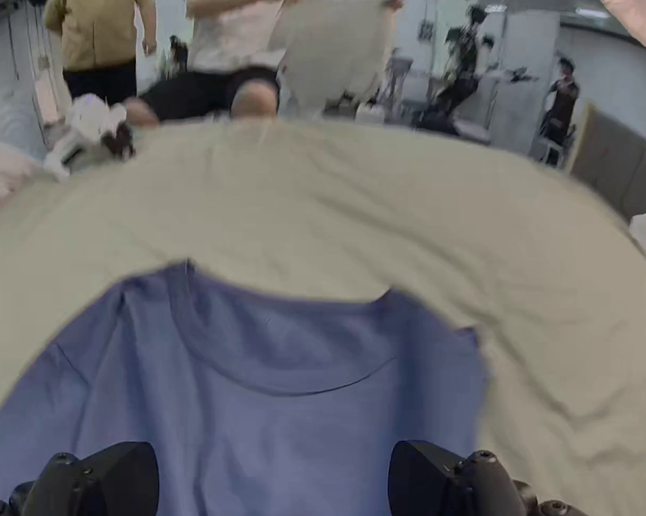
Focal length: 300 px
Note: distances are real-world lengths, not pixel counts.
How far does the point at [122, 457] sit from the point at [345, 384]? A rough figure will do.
151 millimetres
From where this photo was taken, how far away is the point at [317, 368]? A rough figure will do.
198 millimetres
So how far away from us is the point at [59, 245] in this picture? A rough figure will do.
297 millimetres
